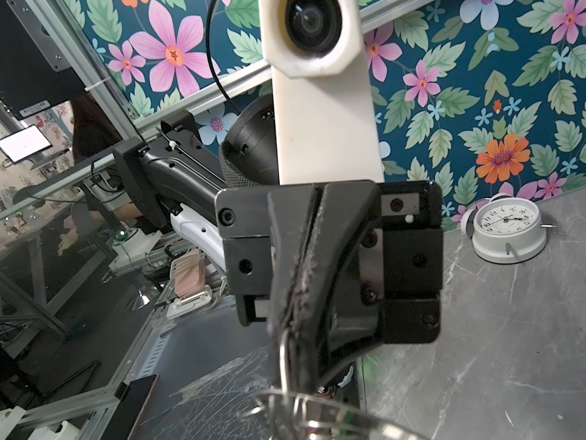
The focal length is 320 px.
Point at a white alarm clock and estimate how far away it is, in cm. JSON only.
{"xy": [505, 229], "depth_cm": 54.7}
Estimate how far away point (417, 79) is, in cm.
58.3
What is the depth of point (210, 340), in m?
0.694
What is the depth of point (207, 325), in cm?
74.0
